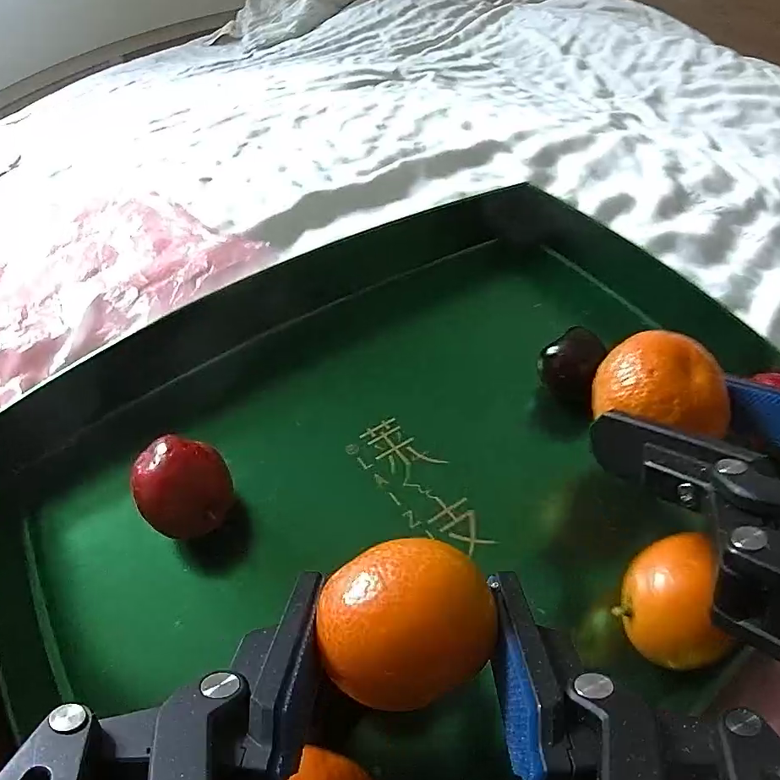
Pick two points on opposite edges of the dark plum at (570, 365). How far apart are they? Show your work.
True span ~ 3.2 cm
Edges: (560, 406), (580, 326)
Span in pixels = sqrt((580 - 560)**2 + (406 - 326)**2) = 82 px
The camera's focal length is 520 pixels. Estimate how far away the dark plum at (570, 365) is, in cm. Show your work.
Distance = focal length * true span / span in pixels = 520 * 3.2 / 82 = 20.3 cm
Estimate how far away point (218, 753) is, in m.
0.064
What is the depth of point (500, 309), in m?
0.235
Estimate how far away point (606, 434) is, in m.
0.139
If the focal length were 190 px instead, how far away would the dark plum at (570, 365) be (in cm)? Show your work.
Distance = focal length * true span / span in pixels = 190 * 3.2 / 82 = 7.4 cm
